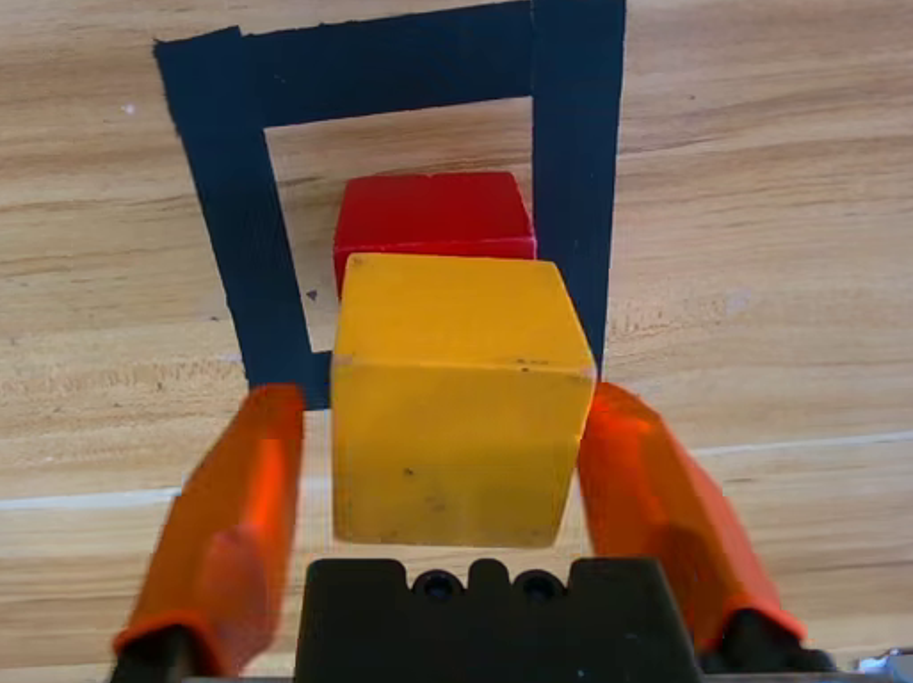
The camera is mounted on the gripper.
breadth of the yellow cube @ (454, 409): 40 millimeters
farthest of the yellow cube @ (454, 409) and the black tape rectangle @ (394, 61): the black tape rectangle
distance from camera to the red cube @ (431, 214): 148 millimeters
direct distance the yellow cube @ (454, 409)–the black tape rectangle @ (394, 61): 88 millimeters
